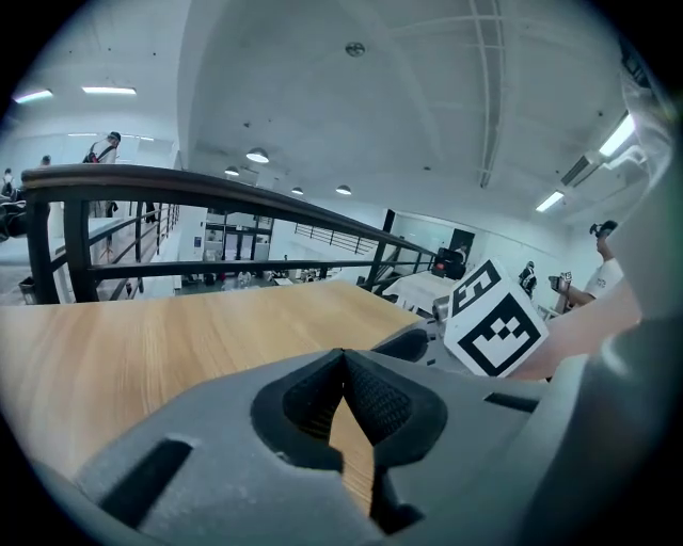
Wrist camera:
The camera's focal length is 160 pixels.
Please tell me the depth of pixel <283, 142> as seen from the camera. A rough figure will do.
12 feet
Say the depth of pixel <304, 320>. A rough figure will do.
1 foot
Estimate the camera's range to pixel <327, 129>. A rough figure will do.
10 feet
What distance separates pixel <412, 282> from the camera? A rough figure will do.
3 feet
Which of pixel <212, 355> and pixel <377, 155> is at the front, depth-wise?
pixel <212, 355>
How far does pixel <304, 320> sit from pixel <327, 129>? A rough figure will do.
15 feet
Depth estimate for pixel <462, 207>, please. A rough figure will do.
13 feet
